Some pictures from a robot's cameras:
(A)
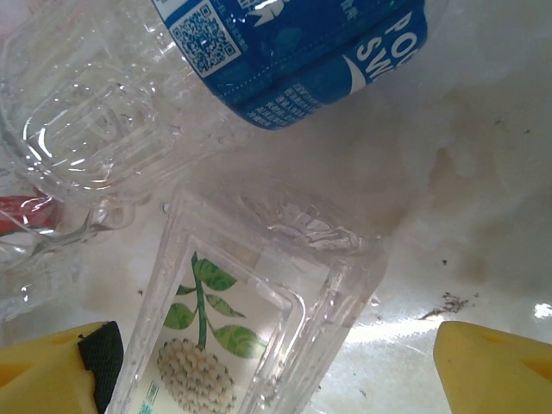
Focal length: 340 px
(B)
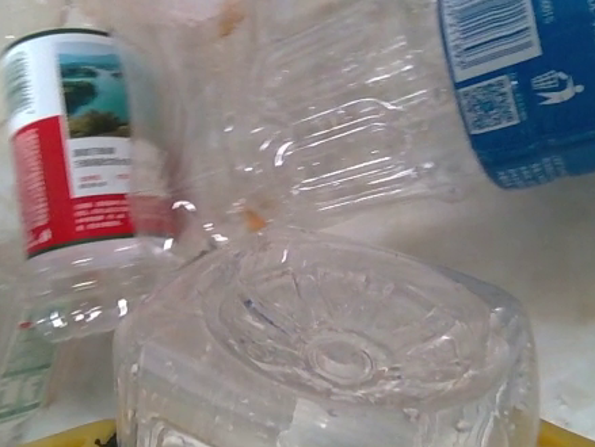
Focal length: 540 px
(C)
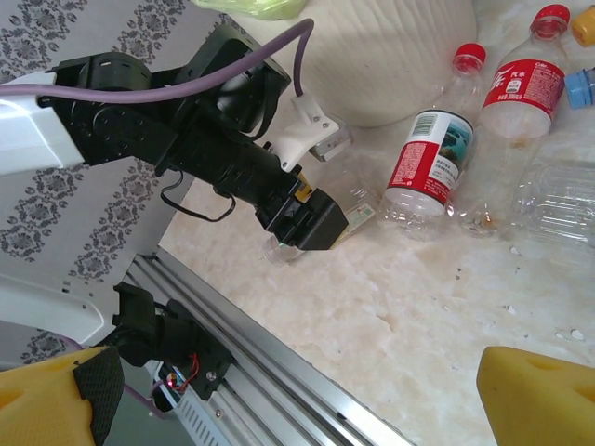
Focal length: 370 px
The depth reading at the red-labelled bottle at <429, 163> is 0.354 m.
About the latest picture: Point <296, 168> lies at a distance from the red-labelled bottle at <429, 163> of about 0.131 m.
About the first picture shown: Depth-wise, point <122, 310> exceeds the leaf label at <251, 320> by 0.106 m.
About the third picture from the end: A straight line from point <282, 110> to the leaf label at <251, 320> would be 0.051 m long.
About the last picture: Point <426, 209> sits 0.355 m from the camera.
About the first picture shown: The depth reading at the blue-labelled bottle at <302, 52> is 0.068 m.
